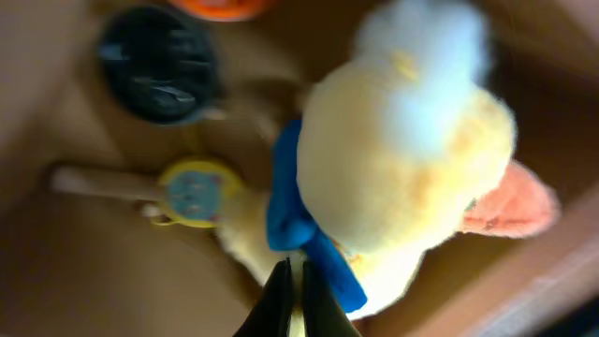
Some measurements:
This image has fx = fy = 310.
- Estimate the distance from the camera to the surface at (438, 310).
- 12.2 centimeters
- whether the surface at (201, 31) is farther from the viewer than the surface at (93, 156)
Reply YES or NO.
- NO
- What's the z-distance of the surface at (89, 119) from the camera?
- 16.5 centimeters
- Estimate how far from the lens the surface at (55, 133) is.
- 16.7 centimeters
